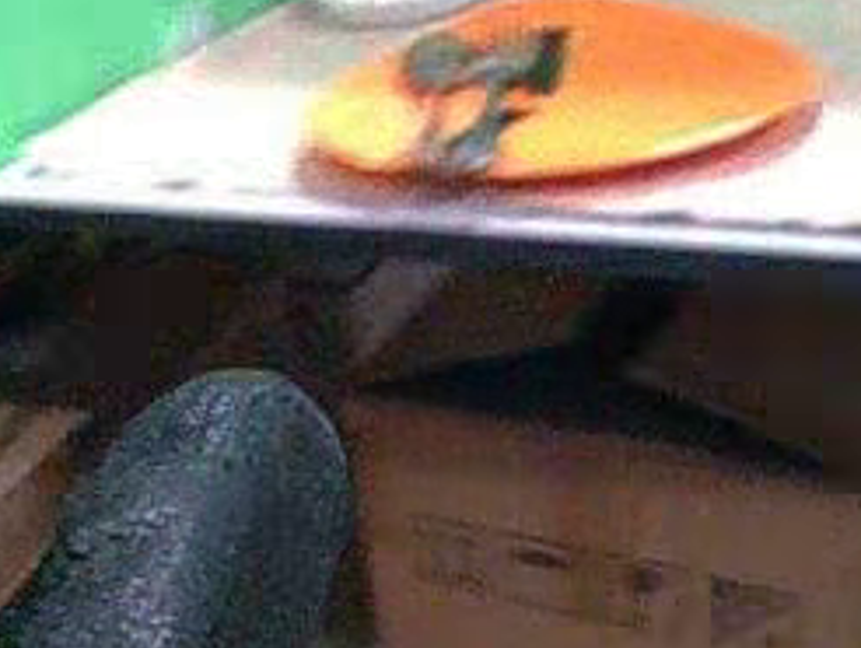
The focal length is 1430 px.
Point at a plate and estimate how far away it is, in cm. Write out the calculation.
Pixel: (568, 89)
Endpoints: (314, 101), (820, 72)
Size in pixels = sqrt((820 - 314)**2 + (101 - 72)**2) = 507 px
True size ~ 22.2 cm
Depth = focal length * true size / size in pixels = 1430 * 22.2 / 507 = 62.6 cm
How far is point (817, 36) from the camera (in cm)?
68.4
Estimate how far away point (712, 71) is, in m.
0.631
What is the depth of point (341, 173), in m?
0.589
